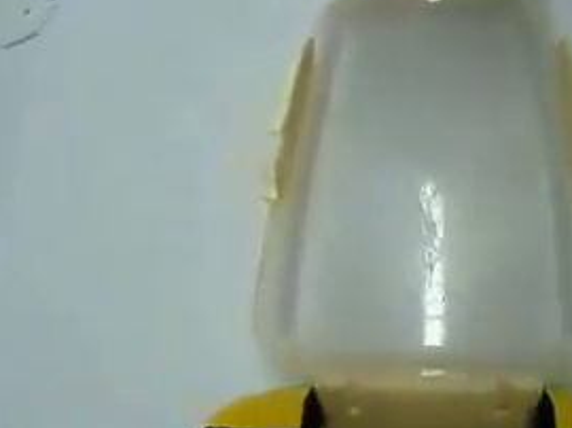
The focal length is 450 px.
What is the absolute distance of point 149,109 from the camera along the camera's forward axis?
0.22m

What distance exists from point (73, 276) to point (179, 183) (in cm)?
6.6

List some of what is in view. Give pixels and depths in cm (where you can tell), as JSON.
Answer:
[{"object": "white table", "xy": [77, 215], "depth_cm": 20.3}, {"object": "yellow end latch", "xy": [433, 407], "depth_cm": 10.9}, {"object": "clear plastic container", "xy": [433, 215]}]

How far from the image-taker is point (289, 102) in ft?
0.60

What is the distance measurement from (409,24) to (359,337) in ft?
0.46

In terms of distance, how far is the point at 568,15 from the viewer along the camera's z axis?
0.576 feet

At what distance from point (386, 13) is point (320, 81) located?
0.163ft

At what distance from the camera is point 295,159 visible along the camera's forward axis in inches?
6.71

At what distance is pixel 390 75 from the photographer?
17.5 centimetres

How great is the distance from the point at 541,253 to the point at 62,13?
15.34 inches

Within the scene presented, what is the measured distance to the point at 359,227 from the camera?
0.484ft

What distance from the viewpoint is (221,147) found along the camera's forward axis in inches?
7.60

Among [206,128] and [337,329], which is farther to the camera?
[206,128]

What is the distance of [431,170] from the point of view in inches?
5.92

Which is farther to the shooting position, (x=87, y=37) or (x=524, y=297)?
(x=87, y=37)

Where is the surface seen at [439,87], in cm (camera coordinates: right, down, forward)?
(6.0, -5.1, 16.6)

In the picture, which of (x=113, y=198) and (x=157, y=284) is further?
(x=113, y=198)

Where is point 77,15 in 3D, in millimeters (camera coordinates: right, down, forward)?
(-181, -149, 311)
